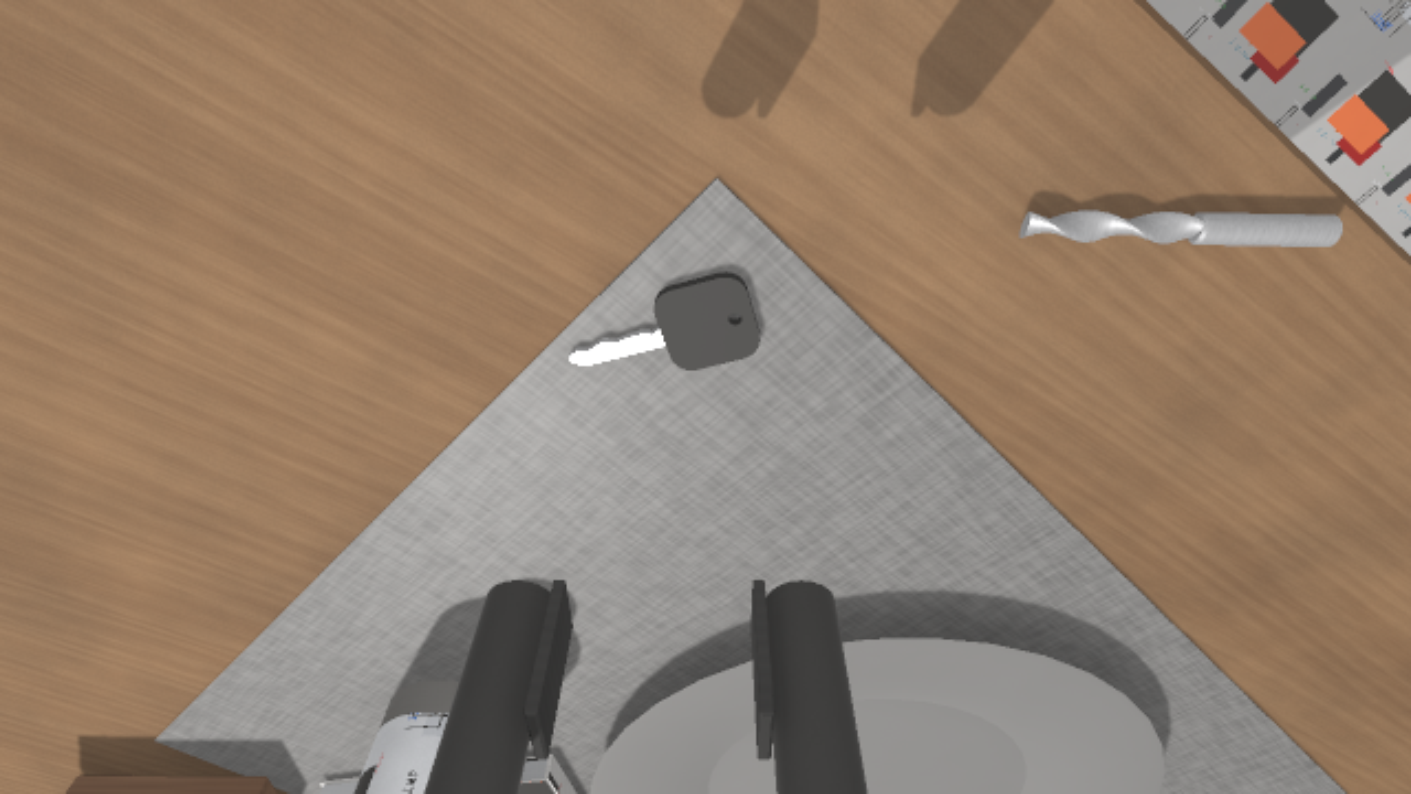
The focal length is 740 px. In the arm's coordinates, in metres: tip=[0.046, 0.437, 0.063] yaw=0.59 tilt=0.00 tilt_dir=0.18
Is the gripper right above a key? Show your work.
Key: at (691, 325)
Going straight down, the gripper lands at: (678, 340)
Error right in the image ≈ 0.004 m
Error up in the image ≈ 0.006 m
Image right, in the arm's axes = (cos(yaw), sin(yaw)) = (cos(0.59), sin(0.59)) = (0.831, 0.556)
Image up, in the arm's axes = (-sin(yaw), cos(yaw)) = (-0.556, 0.831)
Move = error right × image right + error up × image up = 0.004 × (0.831, 0.556) + 0.006 × (-0.556, 0.831) = (0.000, 0.007) m
Target = tip + move = (0.046, 0.437) + (0.000, 0.007) = (0.046, 0.444) m
Length of the move = √(0.000² + 0.007²) = 0.007 m
Lined up (within 0.02 m)? 0.007 < 0.02, so yes
